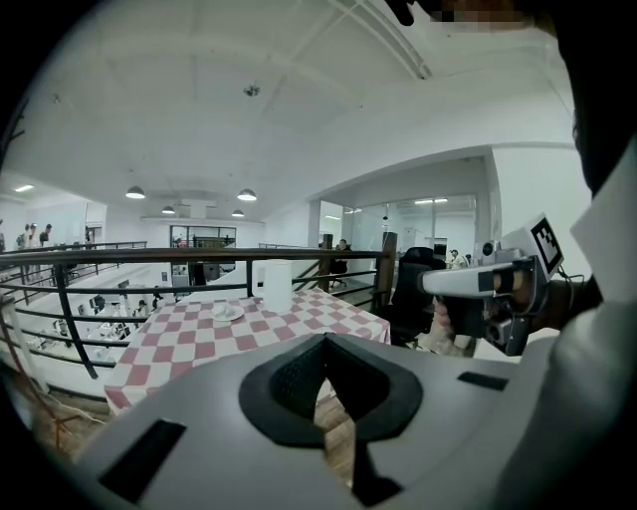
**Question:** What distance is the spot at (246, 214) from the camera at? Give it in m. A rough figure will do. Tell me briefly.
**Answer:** Close to 6.1 m.

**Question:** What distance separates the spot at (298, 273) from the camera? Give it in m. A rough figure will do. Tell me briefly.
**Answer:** 2.8 m from the camera.

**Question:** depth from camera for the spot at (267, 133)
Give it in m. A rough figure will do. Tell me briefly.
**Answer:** I'd say 2.8 m.

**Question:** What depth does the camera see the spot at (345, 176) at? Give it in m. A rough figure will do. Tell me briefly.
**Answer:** 2.3 m or so.

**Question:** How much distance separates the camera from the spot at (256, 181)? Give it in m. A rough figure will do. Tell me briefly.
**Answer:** The camera is 4.8 m from the spot at (256, 181).

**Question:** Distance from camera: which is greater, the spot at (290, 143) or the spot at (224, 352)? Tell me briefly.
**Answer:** The more distant is the spot at (290, 143).

